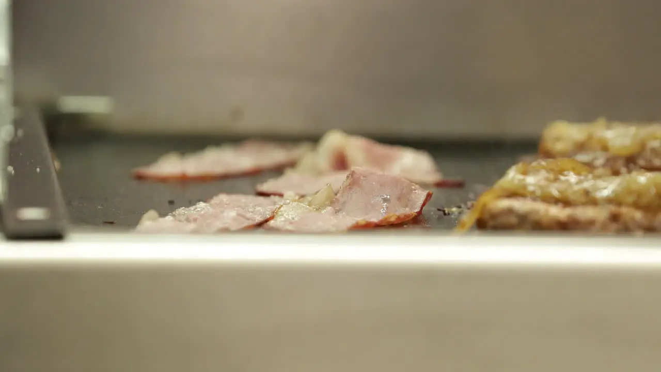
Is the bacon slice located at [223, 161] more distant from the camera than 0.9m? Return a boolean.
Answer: False
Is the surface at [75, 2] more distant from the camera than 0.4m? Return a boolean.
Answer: True
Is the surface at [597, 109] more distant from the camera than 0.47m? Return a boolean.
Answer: True
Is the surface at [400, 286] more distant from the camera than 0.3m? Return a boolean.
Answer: True
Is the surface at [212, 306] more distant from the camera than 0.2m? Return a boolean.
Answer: True
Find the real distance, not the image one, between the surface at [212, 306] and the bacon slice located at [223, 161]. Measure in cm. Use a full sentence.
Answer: The distance from the surface at [212, 306] to the bacon slice located at [223, 161] is 25.9cm.
